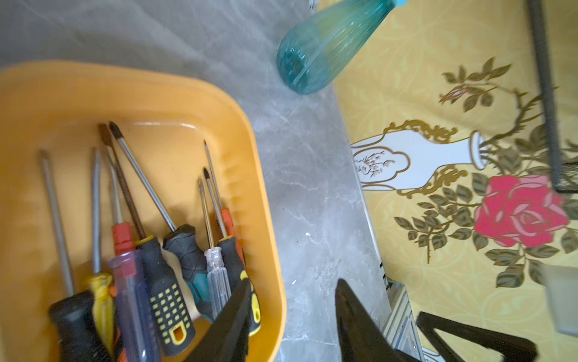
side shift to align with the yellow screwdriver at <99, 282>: 0.142 m to the left
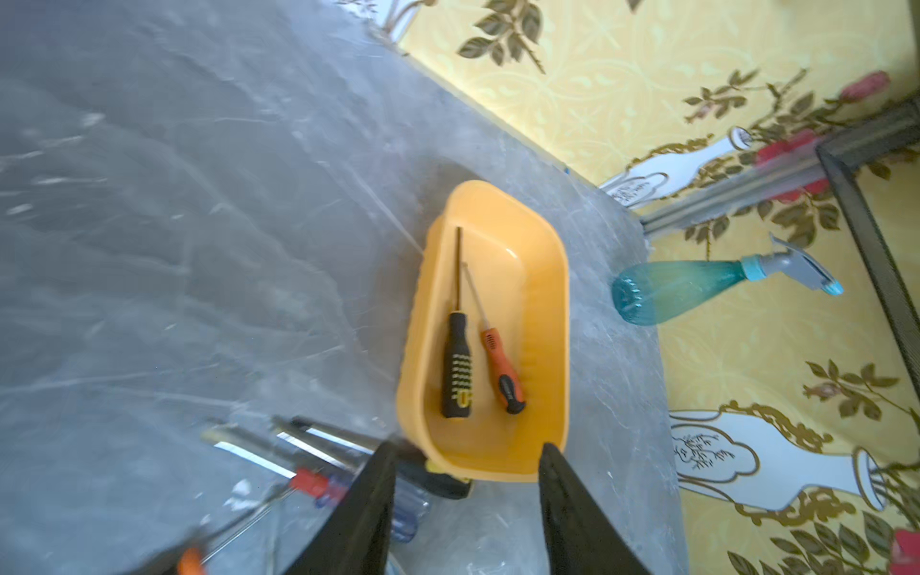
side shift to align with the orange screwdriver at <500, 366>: 0.039 m to the right
